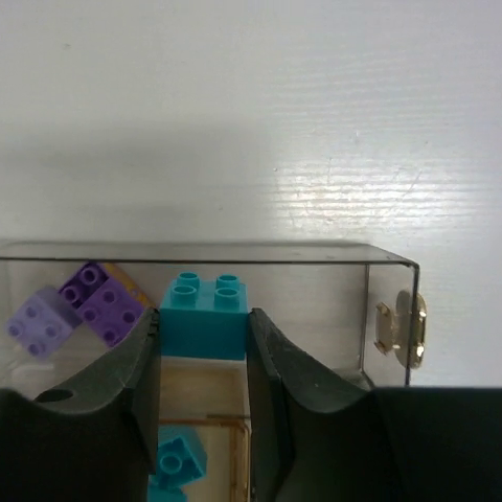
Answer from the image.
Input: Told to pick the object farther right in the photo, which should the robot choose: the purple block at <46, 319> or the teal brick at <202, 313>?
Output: the teal brick
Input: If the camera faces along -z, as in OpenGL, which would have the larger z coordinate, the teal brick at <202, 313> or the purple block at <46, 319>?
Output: the teal brick
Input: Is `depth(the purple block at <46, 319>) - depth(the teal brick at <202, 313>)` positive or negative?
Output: positive
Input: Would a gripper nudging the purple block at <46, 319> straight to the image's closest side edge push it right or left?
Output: left
